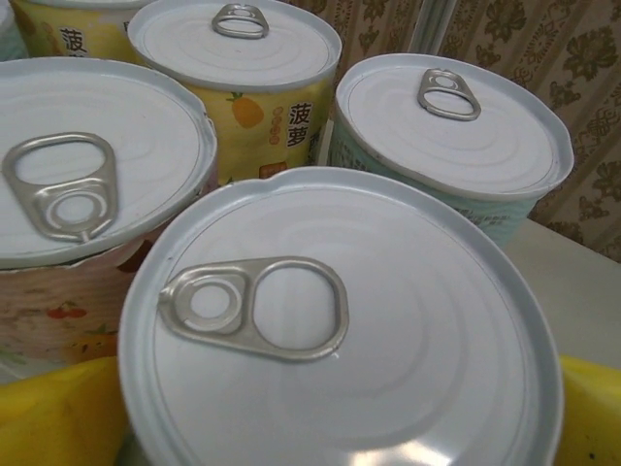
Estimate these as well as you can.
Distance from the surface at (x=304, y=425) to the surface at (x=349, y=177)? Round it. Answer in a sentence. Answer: A string stretched from the surface at (x=349, y=177) to the surface at (x=304, y=425) would measure 6 cm.
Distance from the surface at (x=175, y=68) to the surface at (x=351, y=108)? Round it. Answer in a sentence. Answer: A string stretched from the surface at (x=351, y=108) to the surface at (x=175, y=68) would measure 6 cm.
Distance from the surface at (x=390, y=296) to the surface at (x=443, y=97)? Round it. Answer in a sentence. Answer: A string stretched from the surface at (x=443, y=97) to the surface at (x=390, y=296) would measure 9 cm.
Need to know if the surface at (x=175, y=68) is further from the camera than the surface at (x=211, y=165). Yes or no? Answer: yes
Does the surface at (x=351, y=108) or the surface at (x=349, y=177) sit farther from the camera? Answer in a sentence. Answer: Seen from the camera, of the surface at (x=351, y=108) and the surface at (x=349, y=177) the further one is the surface at (x=351, y=108).
